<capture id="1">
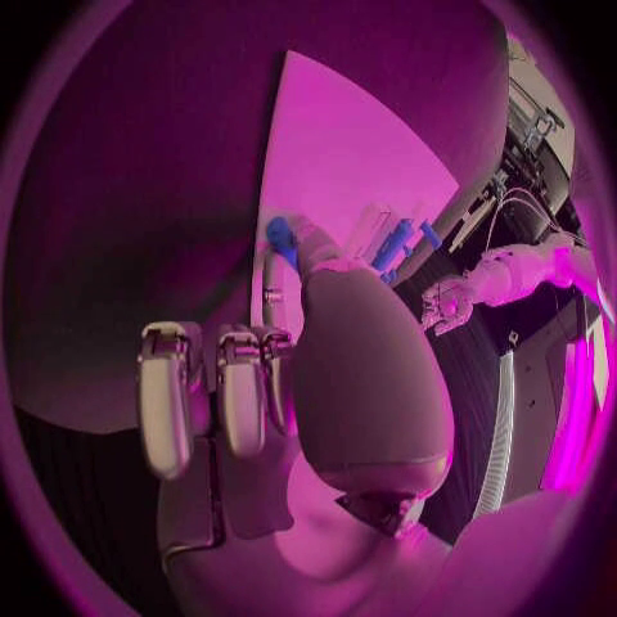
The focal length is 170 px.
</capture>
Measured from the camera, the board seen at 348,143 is 3.9 inches away.
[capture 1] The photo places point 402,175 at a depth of 5.8 inches.
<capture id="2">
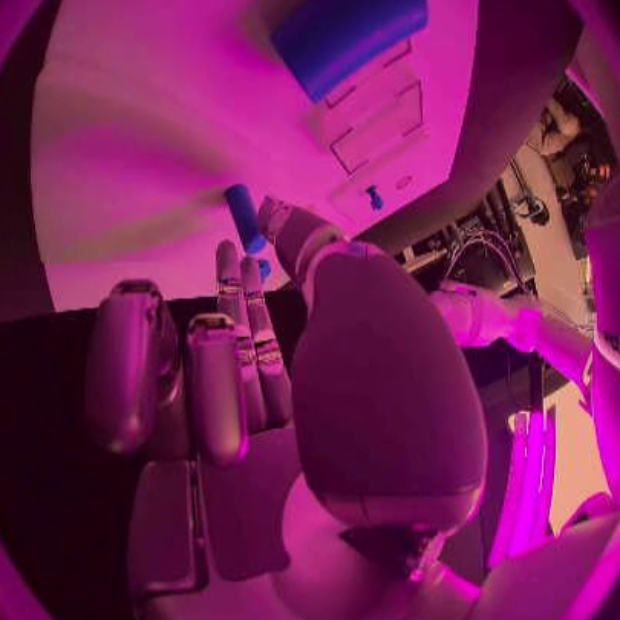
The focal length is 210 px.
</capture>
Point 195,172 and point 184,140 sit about 0.9 inches from each other.
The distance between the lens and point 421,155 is 7.3 inches.
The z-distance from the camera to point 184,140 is 3.2 inches.
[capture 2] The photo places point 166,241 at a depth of 5.5 inches.
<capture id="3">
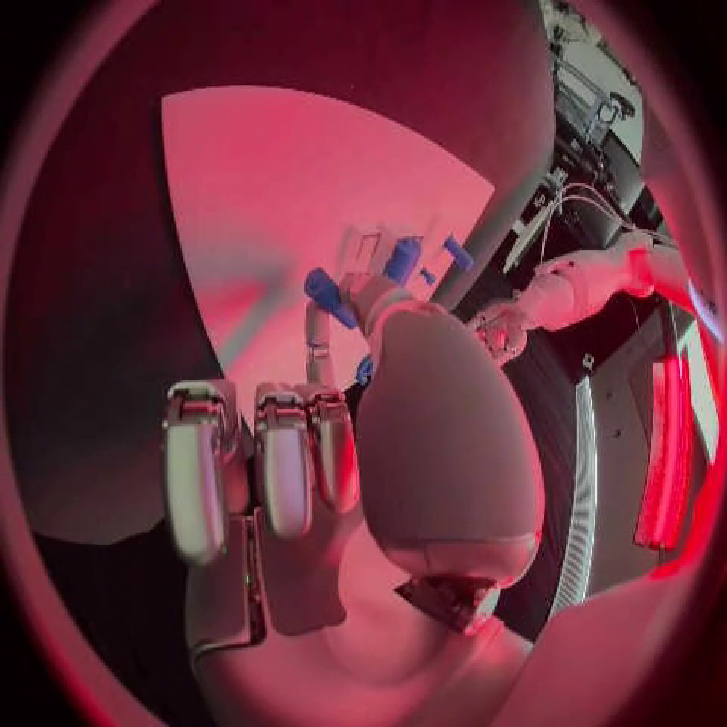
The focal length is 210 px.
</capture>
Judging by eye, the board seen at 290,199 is 4.0 inches from the camera.
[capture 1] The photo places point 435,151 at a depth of 5.5 inches.
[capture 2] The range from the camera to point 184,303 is 10.3 inches.
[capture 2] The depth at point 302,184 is 6.5 inches.
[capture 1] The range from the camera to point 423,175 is 6.4 inches.
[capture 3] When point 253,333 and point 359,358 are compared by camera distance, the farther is point 359,358.
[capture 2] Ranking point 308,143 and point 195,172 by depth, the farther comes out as point 308,143.
